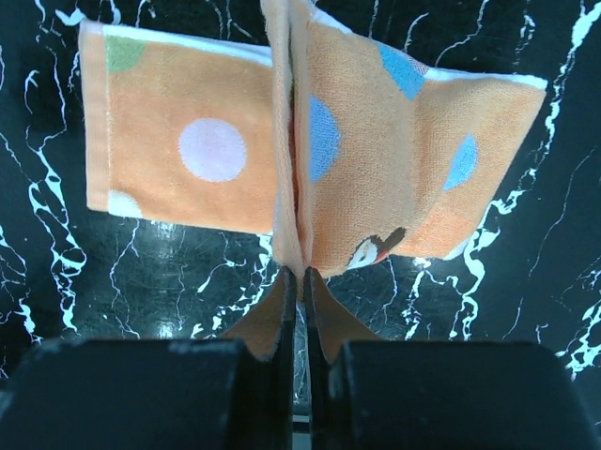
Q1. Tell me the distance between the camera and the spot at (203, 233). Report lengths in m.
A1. About 0.282 meters

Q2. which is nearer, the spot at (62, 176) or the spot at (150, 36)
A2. The spot at (150, 36)

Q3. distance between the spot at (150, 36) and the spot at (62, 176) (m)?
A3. About 0.119 meters

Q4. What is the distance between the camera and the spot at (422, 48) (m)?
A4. About 0.236 meters

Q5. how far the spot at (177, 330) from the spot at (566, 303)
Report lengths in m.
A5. About 0.348 meters

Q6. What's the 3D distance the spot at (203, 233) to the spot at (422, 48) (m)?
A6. About 0.201 meters

